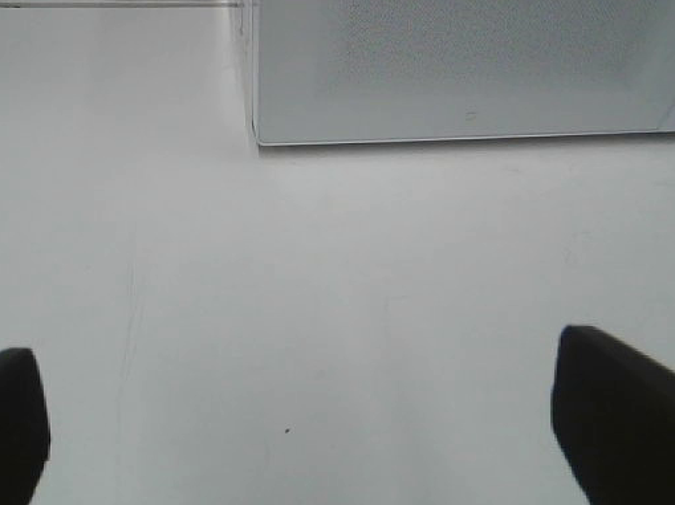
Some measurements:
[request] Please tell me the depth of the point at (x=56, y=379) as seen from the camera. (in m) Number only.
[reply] 0.398
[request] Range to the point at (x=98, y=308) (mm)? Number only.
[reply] 434
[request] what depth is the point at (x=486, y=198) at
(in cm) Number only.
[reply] 53.7
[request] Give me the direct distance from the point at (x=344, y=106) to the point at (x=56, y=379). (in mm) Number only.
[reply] 286
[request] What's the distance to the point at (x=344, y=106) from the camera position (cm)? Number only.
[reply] 51.3
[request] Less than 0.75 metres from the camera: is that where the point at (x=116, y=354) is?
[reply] yes
